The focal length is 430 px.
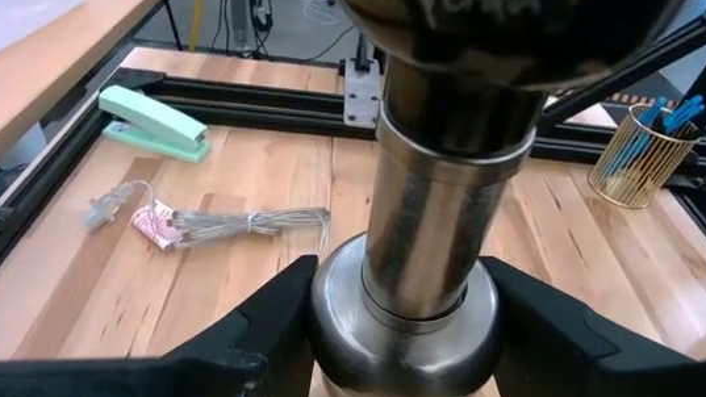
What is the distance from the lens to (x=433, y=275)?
7.0 cm

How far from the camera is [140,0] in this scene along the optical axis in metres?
0.62

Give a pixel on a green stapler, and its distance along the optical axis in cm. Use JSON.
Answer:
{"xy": [153, 120], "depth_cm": 41.0}

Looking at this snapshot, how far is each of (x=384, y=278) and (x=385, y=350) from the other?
1.4 cm

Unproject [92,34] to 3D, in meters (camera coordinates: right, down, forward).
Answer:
(-0.314, -0.197, 0.523)

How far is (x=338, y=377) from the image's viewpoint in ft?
0.26

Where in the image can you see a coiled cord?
(226, 220)

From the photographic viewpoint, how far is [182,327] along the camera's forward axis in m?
0.30

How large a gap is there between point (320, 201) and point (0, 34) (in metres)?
0.40

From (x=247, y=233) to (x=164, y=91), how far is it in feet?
0.74

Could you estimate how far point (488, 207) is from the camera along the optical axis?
0.06m

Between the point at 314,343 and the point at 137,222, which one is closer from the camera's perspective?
the point at 314,343

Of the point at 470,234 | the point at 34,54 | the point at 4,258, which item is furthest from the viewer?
the point at 34,54

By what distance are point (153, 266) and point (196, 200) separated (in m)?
0.08

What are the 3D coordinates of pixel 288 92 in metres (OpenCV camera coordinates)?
(-0.075, -0.124, 0.504)

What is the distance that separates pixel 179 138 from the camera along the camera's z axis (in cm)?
41.2

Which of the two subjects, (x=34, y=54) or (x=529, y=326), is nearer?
(x=529, y=326)

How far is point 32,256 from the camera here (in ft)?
1.05

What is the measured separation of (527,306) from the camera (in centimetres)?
7.8
